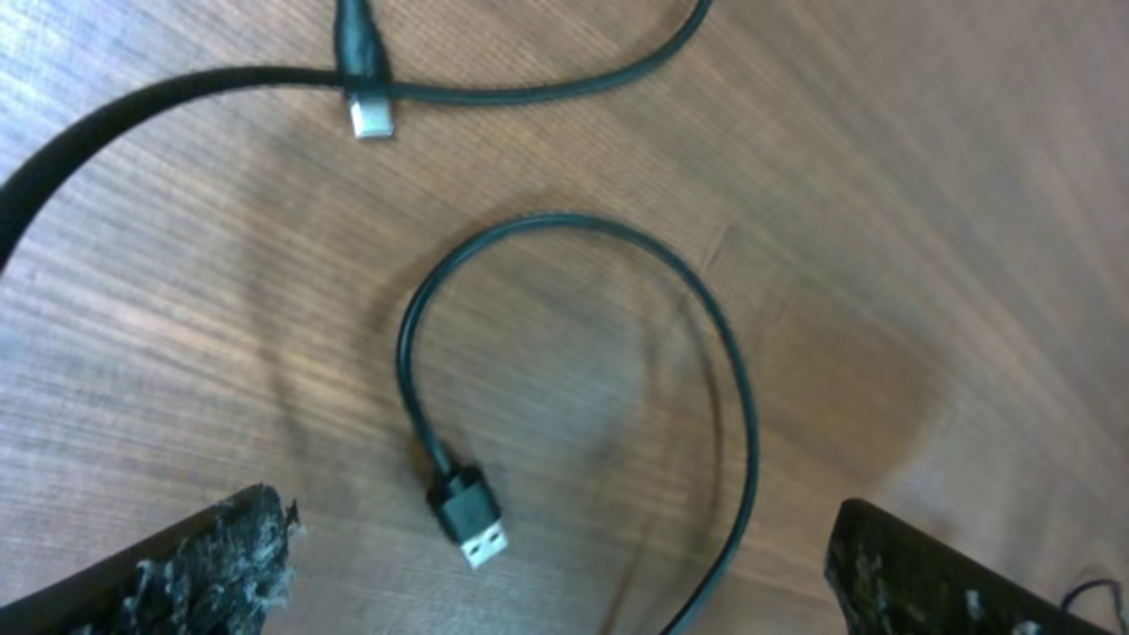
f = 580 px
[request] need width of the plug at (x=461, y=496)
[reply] 0.6 inches.
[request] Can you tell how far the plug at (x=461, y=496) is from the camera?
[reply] 5.5 inches.
